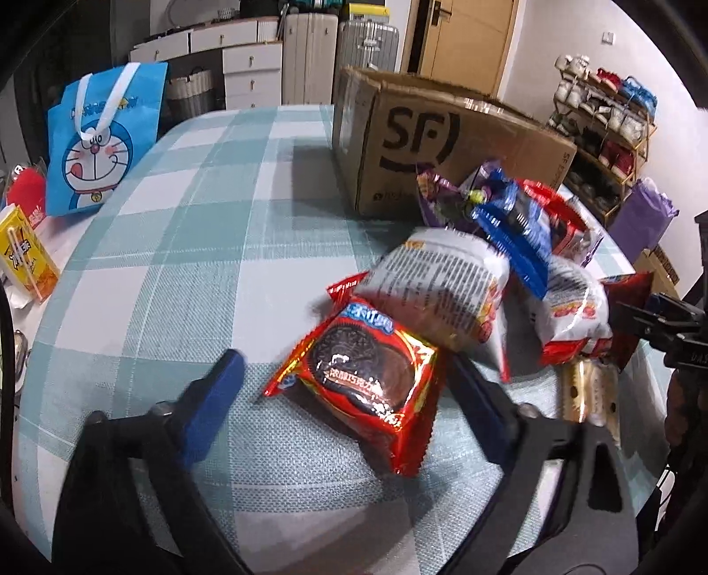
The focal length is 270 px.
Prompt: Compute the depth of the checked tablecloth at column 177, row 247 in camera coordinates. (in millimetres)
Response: 222 millimetres, roughly.

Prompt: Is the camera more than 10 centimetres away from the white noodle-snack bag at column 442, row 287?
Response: Yes

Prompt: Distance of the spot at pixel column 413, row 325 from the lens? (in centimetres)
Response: 15.9 centimetres from the camera.

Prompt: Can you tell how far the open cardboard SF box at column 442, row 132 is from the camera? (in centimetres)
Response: Around 19.5 centimetres.

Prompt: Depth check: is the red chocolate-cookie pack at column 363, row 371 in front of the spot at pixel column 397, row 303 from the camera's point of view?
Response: Yes

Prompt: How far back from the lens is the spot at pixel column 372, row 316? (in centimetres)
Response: I'd say 15.1 centimetres.

